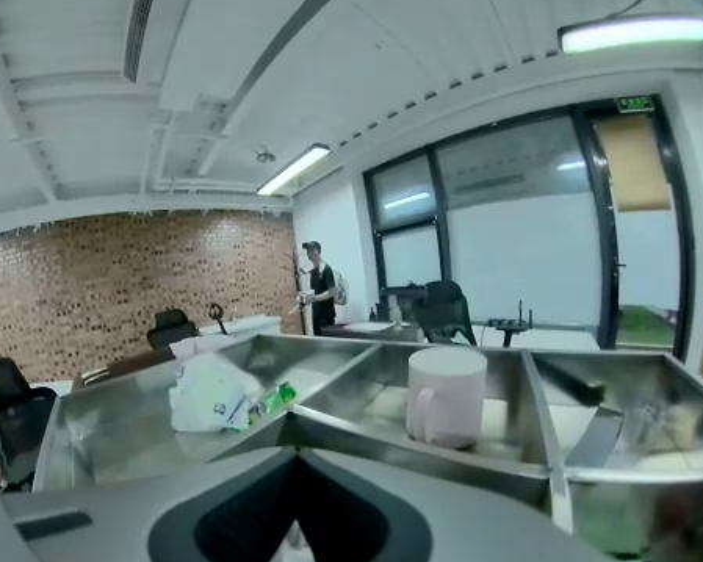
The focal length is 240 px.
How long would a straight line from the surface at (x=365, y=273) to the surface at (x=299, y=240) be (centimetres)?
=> About 134.1 centimetres
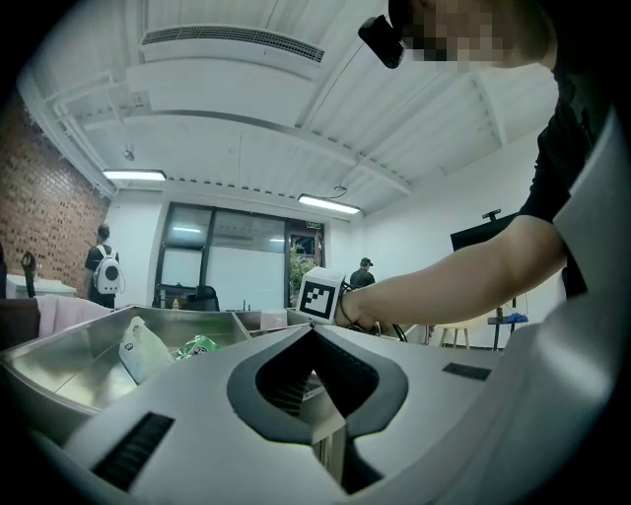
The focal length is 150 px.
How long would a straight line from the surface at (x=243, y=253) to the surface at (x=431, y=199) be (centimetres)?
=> About 372.2 centimetres
